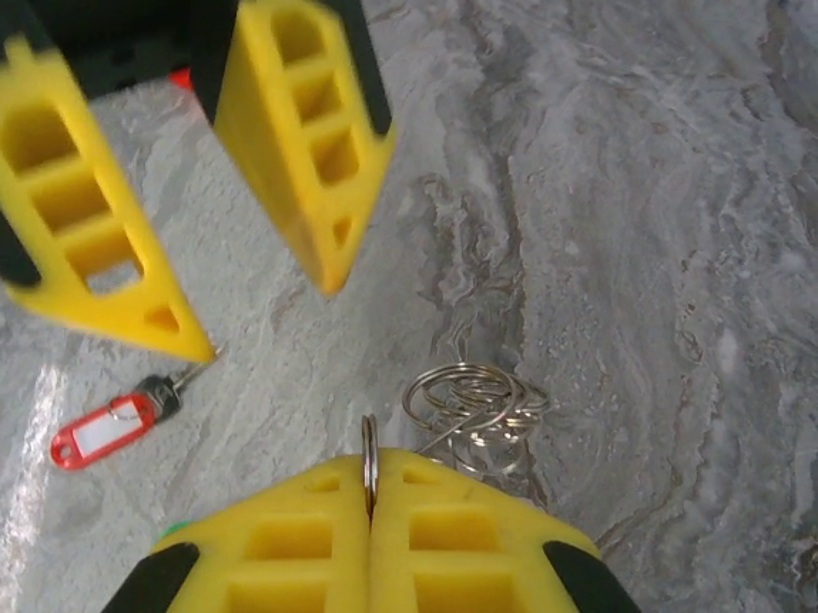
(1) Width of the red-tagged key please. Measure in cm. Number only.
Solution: 2.3
